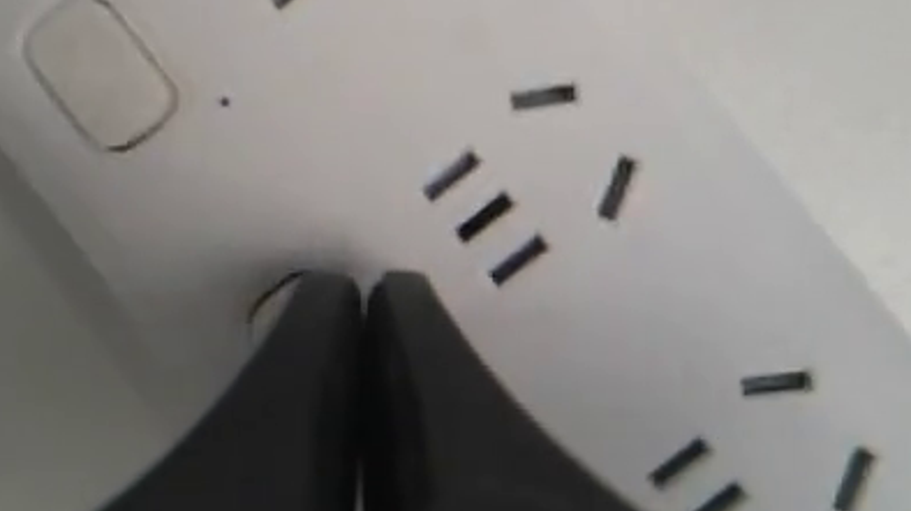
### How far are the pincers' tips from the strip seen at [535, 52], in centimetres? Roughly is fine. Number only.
4

